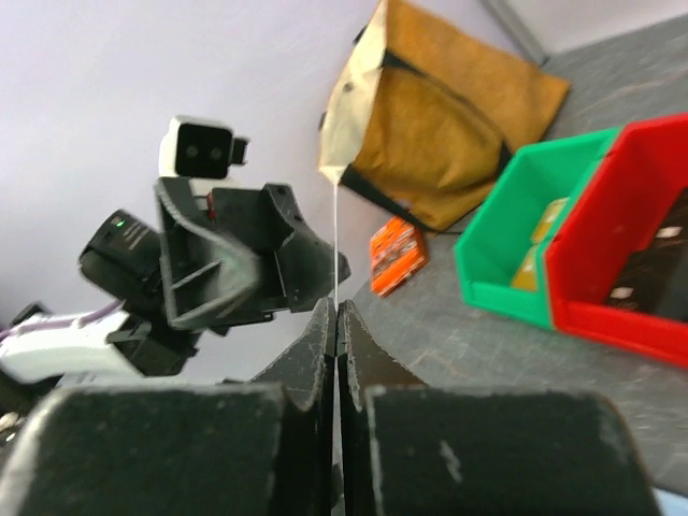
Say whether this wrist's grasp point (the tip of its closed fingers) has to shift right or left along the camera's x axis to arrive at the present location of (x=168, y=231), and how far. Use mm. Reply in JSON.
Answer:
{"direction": "left", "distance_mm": 107}

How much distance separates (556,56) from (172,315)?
782 millimetres

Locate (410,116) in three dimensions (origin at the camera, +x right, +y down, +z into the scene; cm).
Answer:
(8.9, -18.7, 55.0)

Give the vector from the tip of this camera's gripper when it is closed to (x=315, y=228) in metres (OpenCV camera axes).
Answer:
(-0.048, -0.076, 0.645)

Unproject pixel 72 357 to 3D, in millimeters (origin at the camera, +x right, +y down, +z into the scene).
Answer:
(-277, 100, 428)

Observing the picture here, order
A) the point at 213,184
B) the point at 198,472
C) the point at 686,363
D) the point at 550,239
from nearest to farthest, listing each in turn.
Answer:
the point at 198,472 → the point at 686,363 → the point at 213,184 → the point at 550,239

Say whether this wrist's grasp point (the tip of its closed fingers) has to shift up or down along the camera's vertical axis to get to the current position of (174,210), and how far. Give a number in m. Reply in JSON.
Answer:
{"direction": "up", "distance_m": 0.047}

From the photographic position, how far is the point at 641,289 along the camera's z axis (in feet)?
1.080

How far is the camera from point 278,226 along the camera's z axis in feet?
0.991

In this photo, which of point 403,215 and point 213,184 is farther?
point 403,215

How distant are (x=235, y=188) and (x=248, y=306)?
88 mm

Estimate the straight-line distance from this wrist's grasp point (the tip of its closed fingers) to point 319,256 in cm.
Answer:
11.3

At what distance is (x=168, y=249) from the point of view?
0.258m

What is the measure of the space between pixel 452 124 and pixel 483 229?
0.595ft

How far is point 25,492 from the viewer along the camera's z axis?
0.096 feet

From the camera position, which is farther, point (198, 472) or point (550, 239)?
point (550, 239)

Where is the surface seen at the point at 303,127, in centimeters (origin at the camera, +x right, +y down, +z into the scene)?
(-6.9, -23.6, 75.0)

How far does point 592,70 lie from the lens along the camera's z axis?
0.609 meters

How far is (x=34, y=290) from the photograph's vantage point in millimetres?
701

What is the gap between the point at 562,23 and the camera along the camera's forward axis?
27.50 inches

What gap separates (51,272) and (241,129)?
15.79 inches

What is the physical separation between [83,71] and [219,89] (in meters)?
0.204

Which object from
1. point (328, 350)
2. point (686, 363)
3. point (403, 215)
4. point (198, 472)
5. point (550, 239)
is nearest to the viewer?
point (198, 472)

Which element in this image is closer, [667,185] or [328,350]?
[328,350]

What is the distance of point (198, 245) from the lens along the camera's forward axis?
10.09 inches

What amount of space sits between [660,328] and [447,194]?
0.362 m

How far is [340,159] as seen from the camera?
2.150 feet
